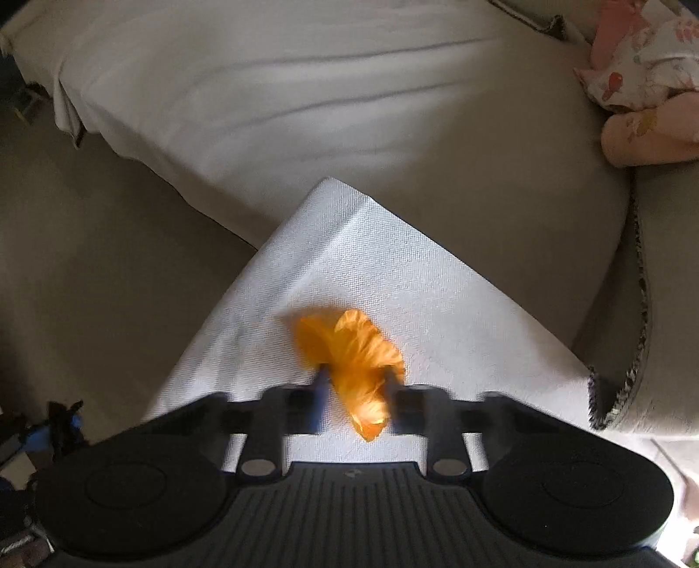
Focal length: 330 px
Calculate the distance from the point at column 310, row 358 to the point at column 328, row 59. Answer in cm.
Around 33.3 centimetres
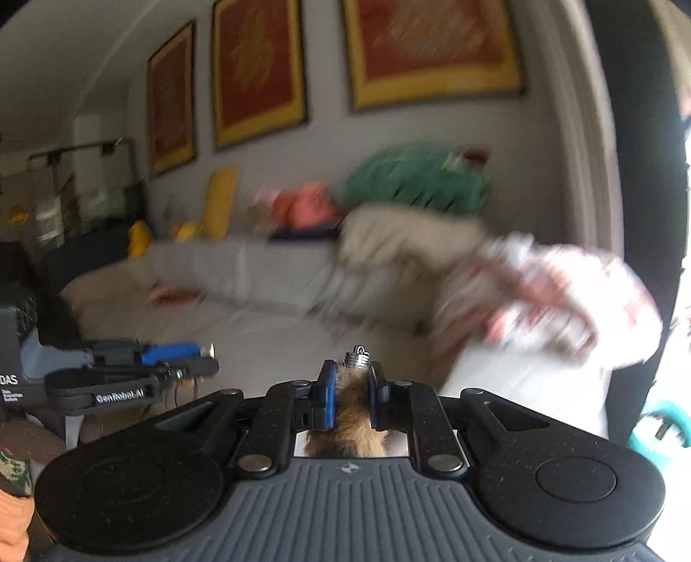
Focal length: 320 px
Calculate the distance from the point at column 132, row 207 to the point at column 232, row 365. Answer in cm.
Around 205.5 centimetres
